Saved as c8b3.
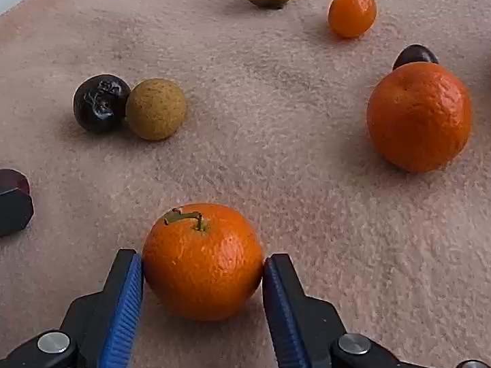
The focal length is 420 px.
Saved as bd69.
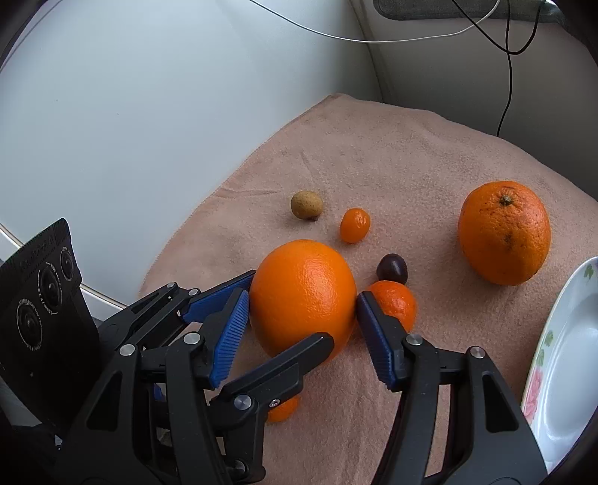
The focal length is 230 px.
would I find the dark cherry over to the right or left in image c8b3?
left
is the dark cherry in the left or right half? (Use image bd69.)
right
